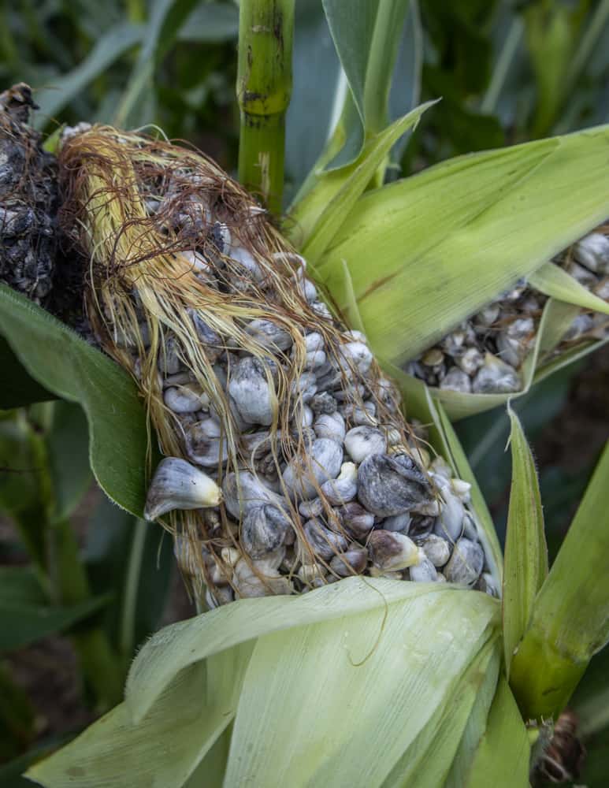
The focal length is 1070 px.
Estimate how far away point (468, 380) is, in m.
0.379
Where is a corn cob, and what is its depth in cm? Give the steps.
Location: (252, 387)
Edges: (79, 135), (390, 576)
Size in the image = √((390 - 79)² + (576 - 135)²) = 540 px
Real size ≈ 17.0 cm
Distance from the camera = focal length · real size / size in the image = 1070 · 17.0 / 540 = 33.7 cm
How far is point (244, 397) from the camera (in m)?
0.326
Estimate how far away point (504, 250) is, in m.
0.354
